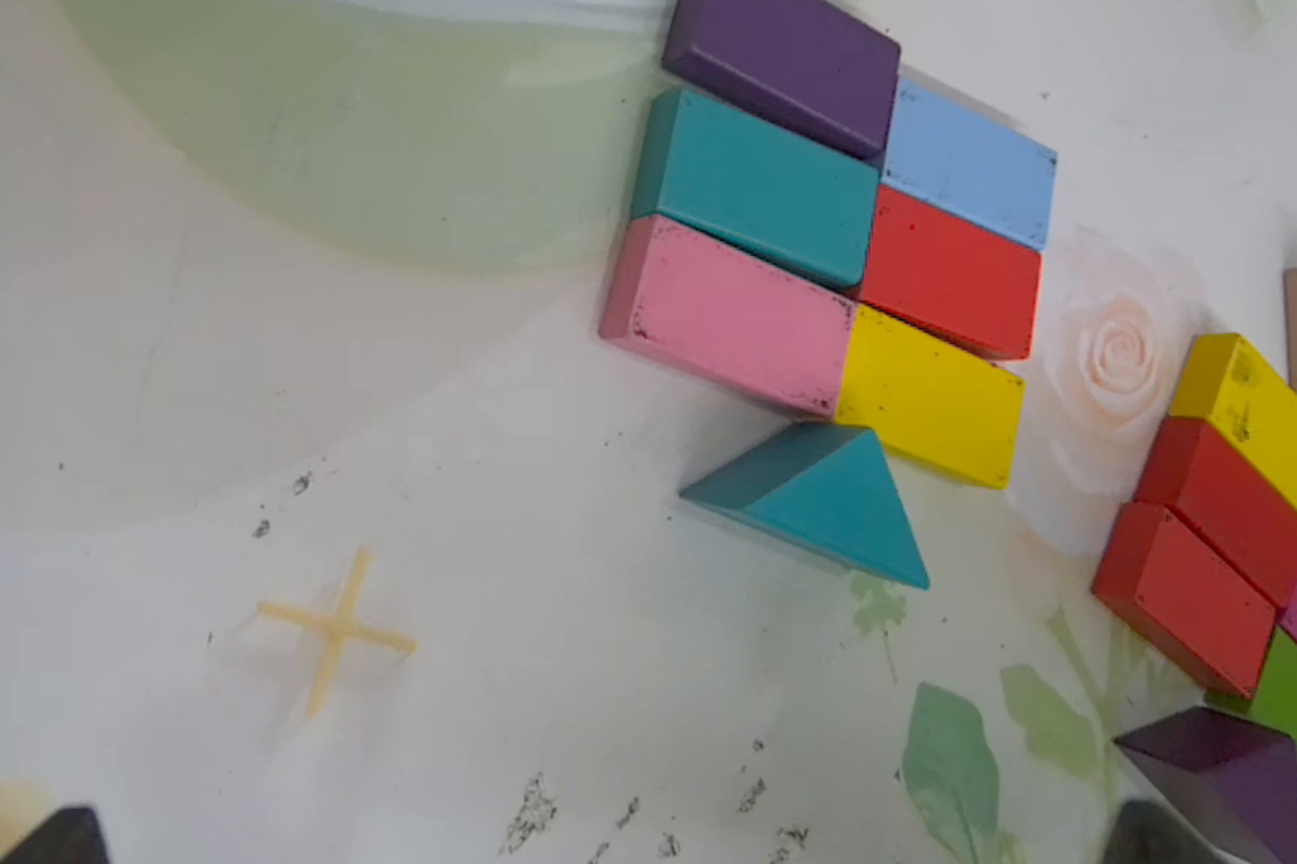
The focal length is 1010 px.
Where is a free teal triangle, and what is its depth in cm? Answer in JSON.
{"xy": [813, 487], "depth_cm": 22.8}
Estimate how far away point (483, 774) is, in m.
0.22
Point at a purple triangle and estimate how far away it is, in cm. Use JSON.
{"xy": [1222, 767], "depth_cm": 28.2}
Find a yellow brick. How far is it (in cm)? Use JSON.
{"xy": [923, 393], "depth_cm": 26.2}
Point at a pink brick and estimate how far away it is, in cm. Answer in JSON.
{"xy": [713, 312], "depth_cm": 23.6}
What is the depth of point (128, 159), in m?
0.20
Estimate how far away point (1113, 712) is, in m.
0.30
